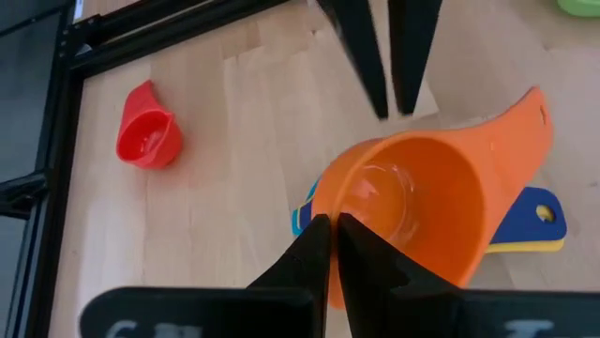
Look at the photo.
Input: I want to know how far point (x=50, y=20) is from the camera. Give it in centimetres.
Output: 210.5 centimetres
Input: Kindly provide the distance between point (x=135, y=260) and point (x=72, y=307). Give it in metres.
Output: 0.073 metres
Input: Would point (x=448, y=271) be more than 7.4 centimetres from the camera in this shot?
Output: yes
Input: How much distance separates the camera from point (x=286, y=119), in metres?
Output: 0.287 metres
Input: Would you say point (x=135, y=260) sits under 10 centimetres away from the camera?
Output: no
